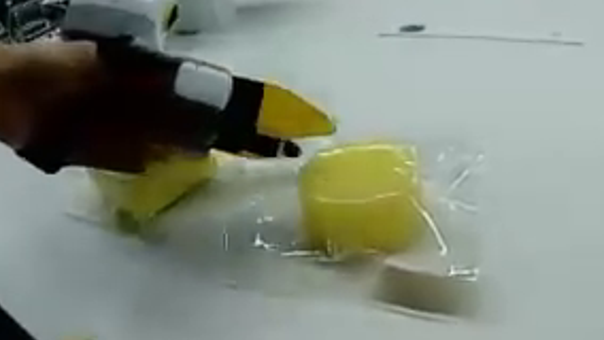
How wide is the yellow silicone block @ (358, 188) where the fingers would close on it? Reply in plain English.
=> 0.067 m or so.
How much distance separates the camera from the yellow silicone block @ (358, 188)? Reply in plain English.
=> I'd say 0.250 m.
